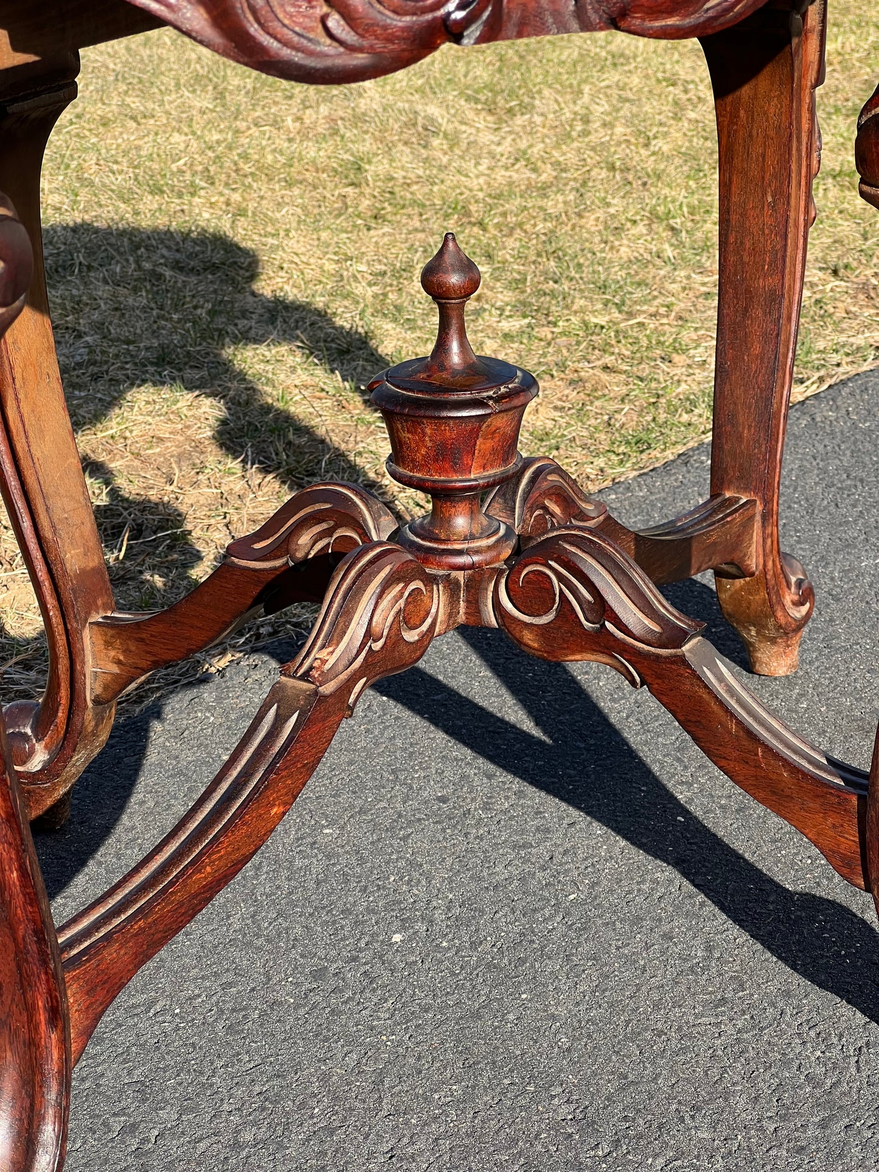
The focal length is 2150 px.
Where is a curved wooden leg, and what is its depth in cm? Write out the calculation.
Pixel: (252, 773)
Edges: (73, 1055), (417, 562)
Size in pixels = sqrt((417 - 73)^2 + (1055 - 562)^2) = 601 px
Actual size ≈ 31.4 cm
Depth = focal length * actual size / size in pixels = 2150 * 31.4 / 601 = 112.3 cm
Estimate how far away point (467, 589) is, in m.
1.217
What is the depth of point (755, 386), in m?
1.403
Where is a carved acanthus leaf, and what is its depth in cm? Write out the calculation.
Pixel: (586, 603)
Edges: (499, 577), (699, 631)
Size in pixels = sqrt((699 - 499)^2 + (631 - 577)^2) = 207 px
Actual size ≈ 11.3 cm
Depth = focal length * actual size / size in pixels = 2150 * 11.3 / 207 = 117.4 cm
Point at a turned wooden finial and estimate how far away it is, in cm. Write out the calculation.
Pixel: (454, 427)
Edges: (449, 232), (458, 567)
Size in pixels = sqrt((458 - 449)^2 + (567 - 232)^2) = 335 px
Actual size ≈ 18.8 cm
Depth = focal length * actual size / size in pixels = 2150 * 18.8 / 335 = 120.7 cm
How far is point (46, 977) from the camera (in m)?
1.019
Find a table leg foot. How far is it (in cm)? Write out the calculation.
Pixel: (769, 615)
Edges: (763, 573), (775, 674)
Size in pixels = sqrt((775 - 763)^2 + (674 - 573)^2) = 102 px
Actual size ≈ 7.0 cm
Depth = focal length * actual size / size in pixels = 2150 * 7.0 / 102 = 147.5 cm
